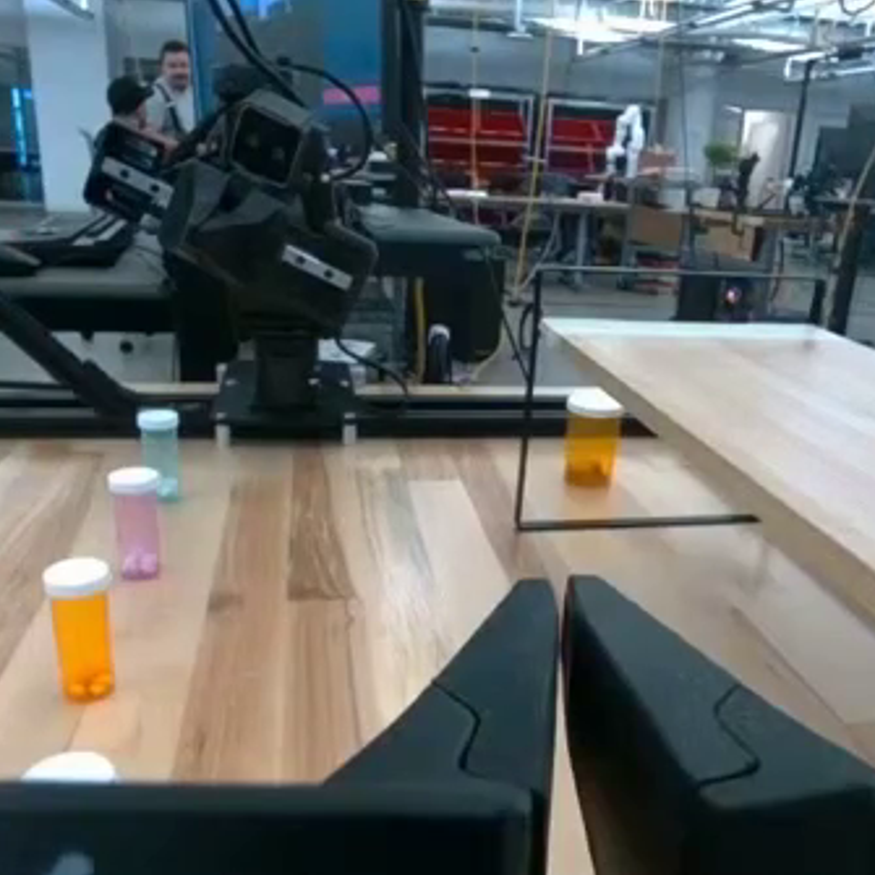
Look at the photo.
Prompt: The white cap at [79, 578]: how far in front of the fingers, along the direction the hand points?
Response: 23.0 centimeters

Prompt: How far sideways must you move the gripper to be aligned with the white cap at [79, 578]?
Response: left 18.5 centimeters

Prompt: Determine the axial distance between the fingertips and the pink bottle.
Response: 34.2 centimeters

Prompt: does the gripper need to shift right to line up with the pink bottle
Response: nope

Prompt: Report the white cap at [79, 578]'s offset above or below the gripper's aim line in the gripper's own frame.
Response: down 11.7 centimeters

